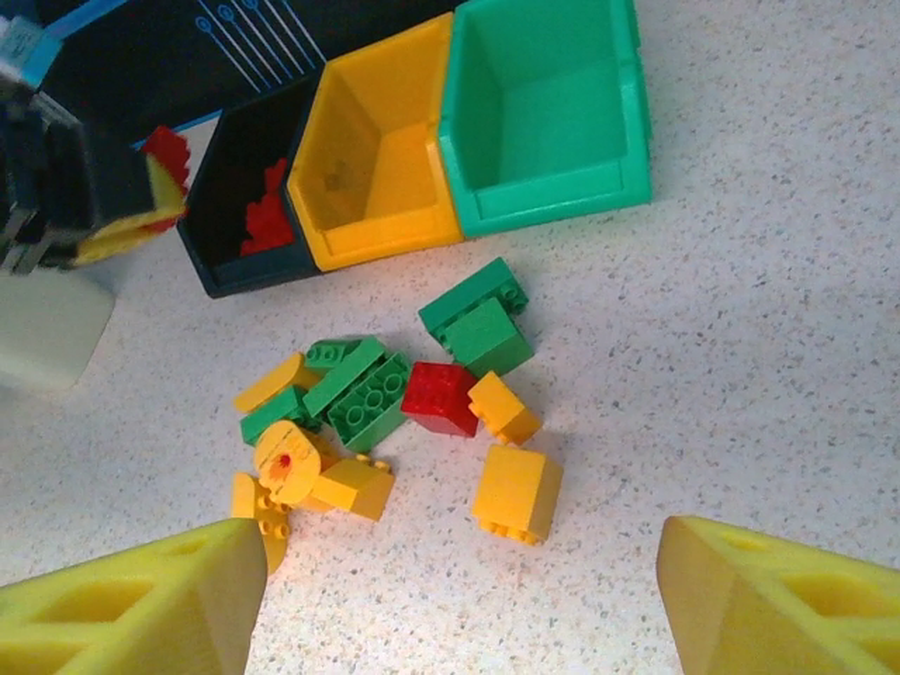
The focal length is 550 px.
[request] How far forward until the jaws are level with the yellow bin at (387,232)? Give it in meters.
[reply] 0.315 m more.
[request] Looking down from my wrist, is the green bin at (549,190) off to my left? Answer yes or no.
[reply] No
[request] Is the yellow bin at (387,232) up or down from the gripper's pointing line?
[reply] It's down in the gripper's frame.
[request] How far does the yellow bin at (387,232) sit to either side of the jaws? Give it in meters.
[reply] It comes to 0.048 m to the left.
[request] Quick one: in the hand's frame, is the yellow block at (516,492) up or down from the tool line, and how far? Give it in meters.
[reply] The gripper should go 0.114 m down.
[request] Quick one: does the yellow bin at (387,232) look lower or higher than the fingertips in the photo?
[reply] In the photo, the yellow bin at (387,232) appears higher than the fingertips.
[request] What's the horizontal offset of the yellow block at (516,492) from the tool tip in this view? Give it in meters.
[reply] 0.030 m to the right, approximately.
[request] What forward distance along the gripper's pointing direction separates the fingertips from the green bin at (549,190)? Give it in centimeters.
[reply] Around 27.7 cm to go.
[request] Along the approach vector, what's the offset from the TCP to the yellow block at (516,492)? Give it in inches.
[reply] Estimated 5.6 in.
